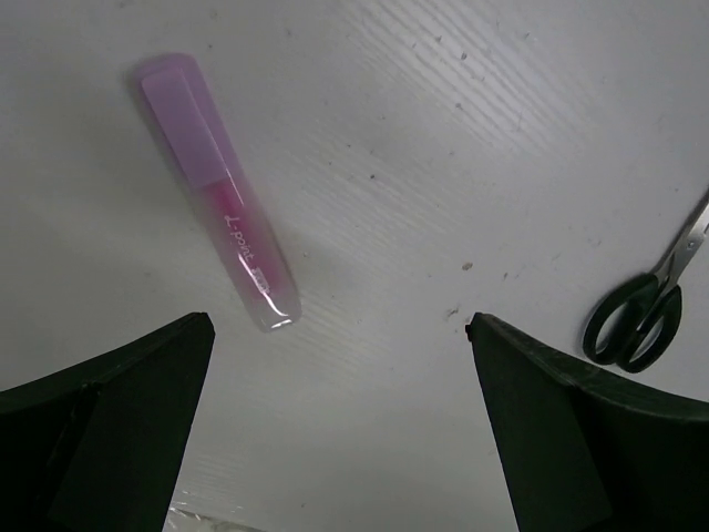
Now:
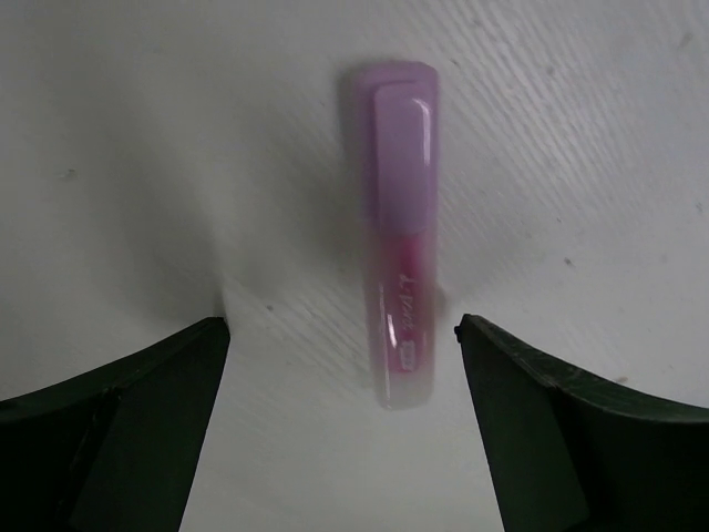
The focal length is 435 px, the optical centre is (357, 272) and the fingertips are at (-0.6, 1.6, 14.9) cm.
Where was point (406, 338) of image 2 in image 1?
[252, 267]
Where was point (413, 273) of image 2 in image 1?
[234, 212]
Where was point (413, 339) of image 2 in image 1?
[258, 266]
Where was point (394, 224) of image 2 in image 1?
[199, 179]
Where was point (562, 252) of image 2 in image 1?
[364, 170]
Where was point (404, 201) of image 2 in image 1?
[202, 159]
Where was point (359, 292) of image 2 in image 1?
[208, 242]
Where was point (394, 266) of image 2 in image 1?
[219, 211]
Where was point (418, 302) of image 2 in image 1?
[248, 234]
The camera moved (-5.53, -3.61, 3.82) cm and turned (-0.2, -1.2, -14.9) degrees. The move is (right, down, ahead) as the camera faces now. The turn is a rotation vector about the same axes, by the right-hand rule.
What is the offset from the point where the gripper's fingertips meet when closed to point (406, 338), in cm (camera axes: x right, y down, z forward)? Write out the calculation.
Match in image 1: (252, 267)
Lens distortion: small
With the camera's turn undone = (252, 267) rotated by (0.2, 1.2, 14.9) degrees = (266, 240)
Parallax in x = 266 - 406 = -140 px
Pixels from centre = 266 - 357 = -91 px
Depth = (focal length * move right - pixels from centre * move ahead) / parallax = (435 * (-5.53) - (-91) * 3.82) / (-140) = (-2405.55 - (-347.62)) / (-140) = -2057.93 / (-140) = 14.7 cm
Right of the camera = (x - centre x) * depth / focal length = (406 - 357) * 14.7 / 435 = 1.7 cm
Down from the camera = (y - centre y) * depth / focal length = (338 - 272) * 14.7 / 435 = 2.2 cm
From the fingertips = (right, down, depth) - fingertips = (1.7, 2.2, 14.7) - (-0.6, 1.6, 14.9) = (2.3, 0.6, -0.2) cm
Between the fingers? maybe
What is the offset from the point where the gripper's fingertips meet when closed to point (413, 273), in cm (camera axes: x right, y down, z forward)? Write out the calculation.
Match in image 1: (234, 212)
Lens distortion: small
With the camera's turn undone = (234, 212) rotated by (0.2, 1.2, 14.9) degrees = (263, 182)
Parallax in x = 263 - 413 = -150 px
Pixels from centre = 263 - 357 = -94 px
Depth = (focal length * move right - pixels from centre * move ahead) / parallax = (435 * (-5.53) - (-94) * 3.82) / (-150) = (-2405.55 - (-359.08)) / (-150) = -2046.47 / (-150) = 13.6 cm
Right of the camera = (x - centre x) * depth / focal length = (413 - 357) * 13.6 / 435 = 1.8 cm
Down from the camera = (y - centre y) * depth / focal length = (273 - 272) * 13.6 / 435 = 0.0 cm
From the fingertips = (right, down, depth) - fingertips = (1.8, 0.0, 13.6) - (-0.6, 1.6, 14.9) = (2.4, -1.6, -1.3) cm
Between the fingers? no
